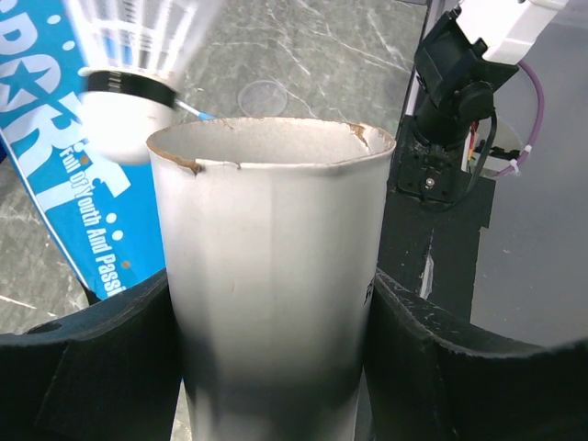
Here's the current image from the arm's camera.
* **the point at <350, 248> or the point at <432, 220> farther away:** the point at <432, 220>
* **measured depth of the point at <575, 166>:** 44 centimeters
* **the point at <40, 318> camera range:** 39 centimeters
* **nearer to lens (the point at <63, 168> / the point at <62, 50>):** the point at <63, 168>
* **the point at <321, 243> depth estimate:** 8 centimeters
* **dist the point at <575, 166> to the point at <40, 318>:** 65 centimeters
